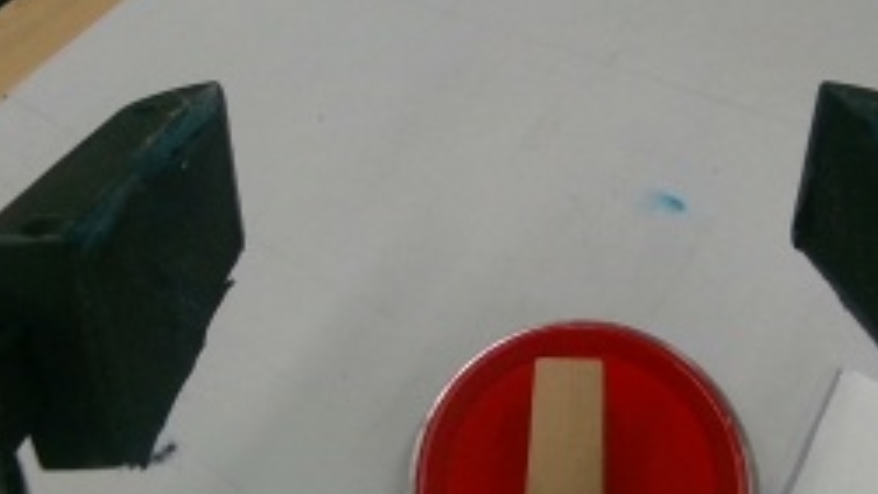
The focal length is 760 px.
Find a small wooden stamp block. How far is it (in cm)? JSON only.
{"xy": [568, 450], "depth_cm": 15.4}
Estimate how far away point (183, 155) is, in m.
0.088
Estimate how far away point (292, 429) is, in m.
0.206
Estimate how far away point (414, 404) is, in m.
0.205
